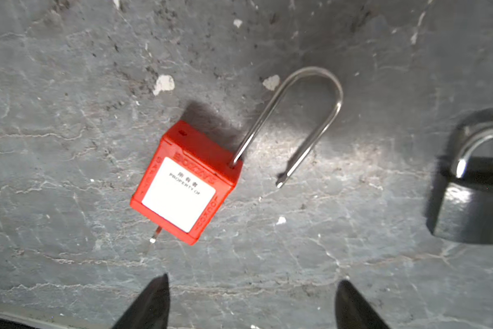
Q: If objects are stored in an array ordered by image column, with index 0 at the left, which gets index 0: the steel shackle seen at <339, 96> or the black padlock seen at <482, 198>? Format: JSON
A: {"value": "the steel shackle"}
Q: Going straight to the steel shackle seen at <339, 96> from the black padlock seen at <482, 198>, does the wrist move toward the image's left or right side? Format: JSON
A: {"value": "left"}
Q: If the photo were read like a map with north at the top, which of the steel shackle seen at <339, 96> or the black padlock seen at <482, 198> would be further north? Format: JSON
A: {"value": "the steel shackle"}
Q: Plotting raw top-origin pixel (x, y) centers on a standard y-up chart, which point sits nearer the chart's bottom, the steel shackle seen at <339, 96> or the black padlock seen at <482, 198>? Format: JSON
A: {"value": "the steel shackle"}
